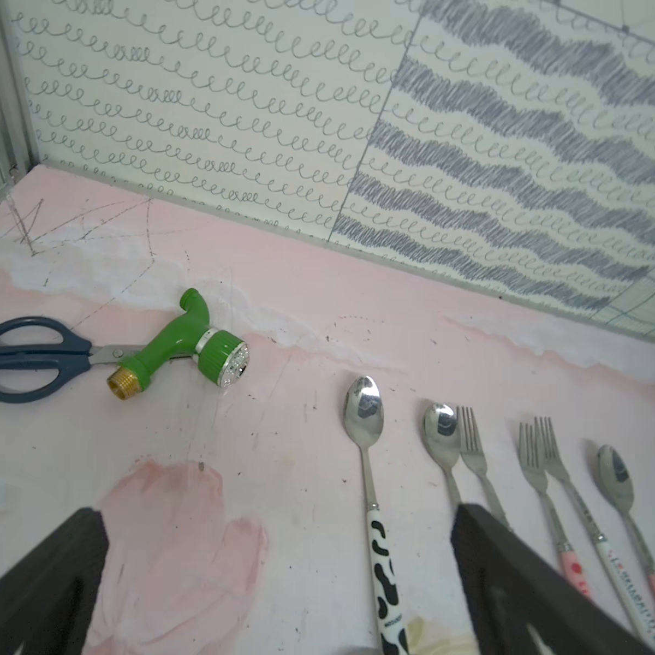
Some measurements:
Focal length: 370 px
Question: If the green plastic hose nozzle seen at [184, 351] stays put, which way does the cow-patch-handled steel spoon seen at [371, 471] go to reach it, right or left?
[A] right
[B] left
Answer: [B] left

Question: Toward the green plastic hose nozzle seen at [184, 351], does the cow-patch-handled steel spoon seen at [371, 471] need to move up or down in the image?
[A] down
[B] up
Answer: [B] up

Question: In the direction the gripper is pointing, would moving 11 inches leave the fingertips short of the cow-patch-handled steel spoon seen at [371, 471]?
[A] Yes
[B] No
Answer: [B] No

